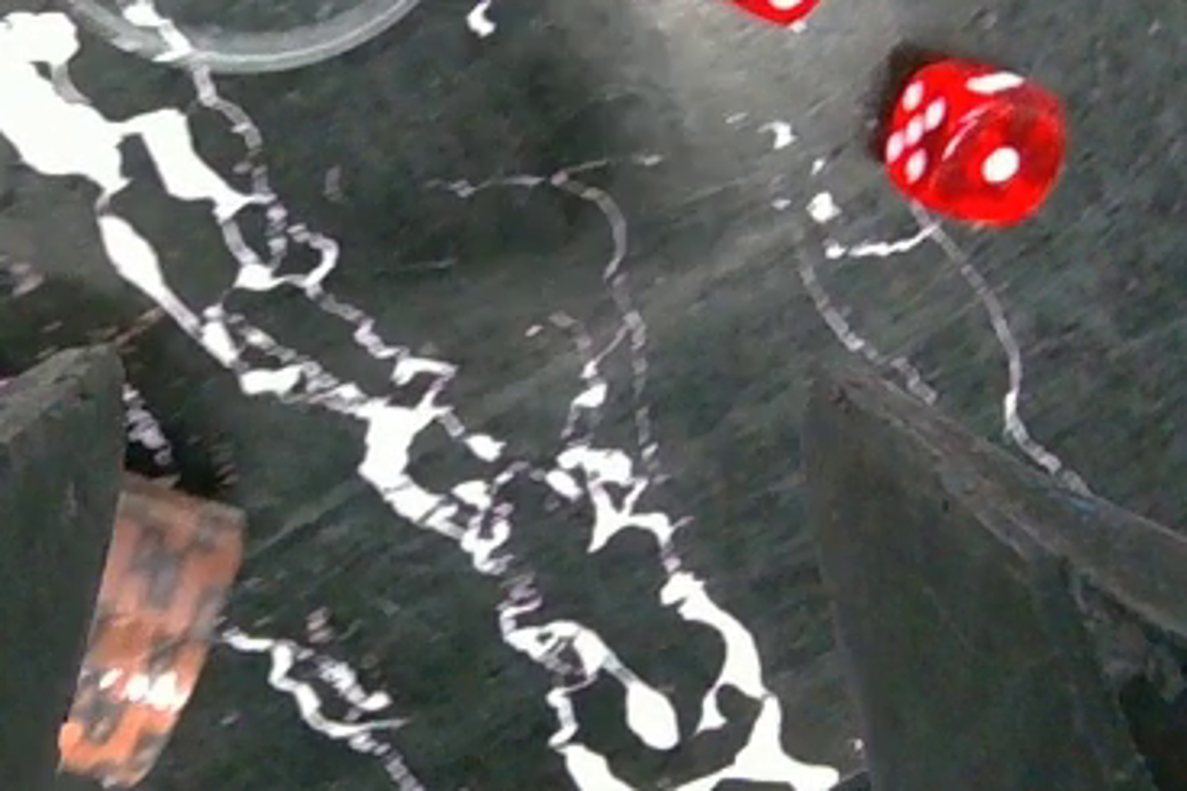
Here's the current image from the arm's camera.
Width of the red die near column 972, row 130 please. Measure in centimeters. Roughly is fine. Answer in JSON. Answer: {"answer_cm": 2}
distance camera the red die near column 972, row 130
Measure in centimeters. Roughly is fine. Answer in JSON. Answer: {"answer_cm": 19}
